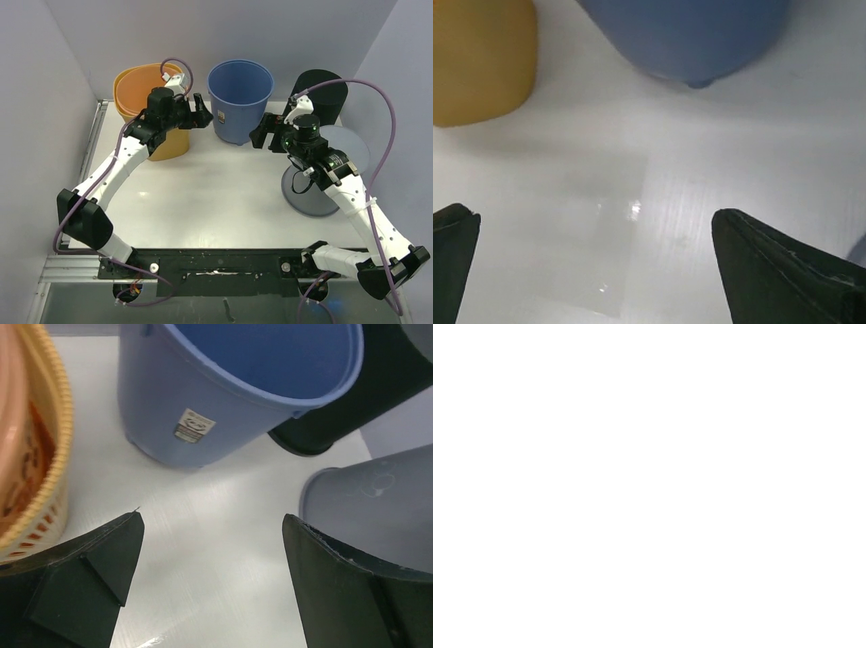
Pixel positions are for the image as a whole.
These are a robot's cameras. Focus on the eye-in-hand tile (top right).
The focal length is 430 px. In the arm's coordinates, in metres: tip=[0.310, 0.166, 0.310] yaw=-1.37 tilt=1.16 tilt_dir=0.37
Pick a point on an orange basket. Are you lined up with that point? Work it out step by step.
Orange basket: pixel (443, 38)
Going straight down, the gripper lands at: (711, 254)
Error right in the image ≈ -0.232 m
Error up in the image ≈ 0.212 m
Image right, in the arm's axes = (cos(yaw), sin(yaw)) = (cos(-1.37), sin(-1.37)) = (0.199, -0.980)
Image up, in the arm's axes = (-sin(yaw), cos(yaw)) = (0.980, 0.199)
Move = error right × image right + error up × image up = -0.232 × (0.199, -0.980) + 0.212 × (0.980, 0.199) = (0.162, 0.270) m
Target = tip + move = (0.310, 0.166) + (0.162, 0.270) = (0.472, 0.436) m
Length of the move = √(0.162² + 0.270²) = 0.315 m
Lined up (within 0.02 m)? 0.315 ≥ 0.02, so no
